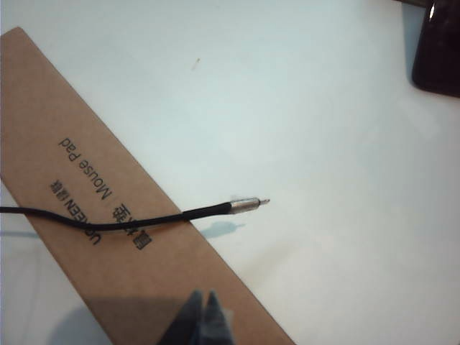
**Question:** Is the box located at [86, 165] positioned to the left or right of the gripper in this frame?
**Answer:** Going by the photo, left.

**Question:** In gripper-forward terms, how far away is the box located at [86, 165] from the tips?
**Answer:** Around 4.2 inches to go.

